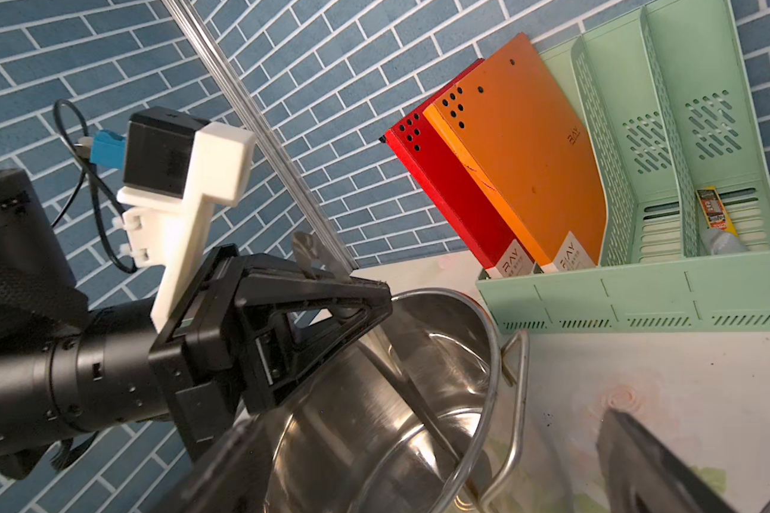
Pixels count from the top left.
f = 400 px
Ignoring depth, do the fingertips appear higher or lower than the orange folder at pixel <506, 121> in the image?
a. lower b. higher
a.
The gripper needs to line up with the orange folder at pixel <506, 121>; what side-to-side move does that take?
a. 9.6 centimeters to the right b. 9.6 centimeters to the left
a.
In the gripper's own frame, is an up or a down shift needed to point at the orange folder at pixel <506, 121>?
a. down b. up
a.
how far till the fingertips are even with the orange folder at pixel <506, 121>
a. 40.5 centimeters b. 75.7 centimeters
a.
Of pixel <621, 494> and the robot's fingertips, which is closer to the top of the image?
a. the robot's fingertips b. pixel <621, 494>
a.
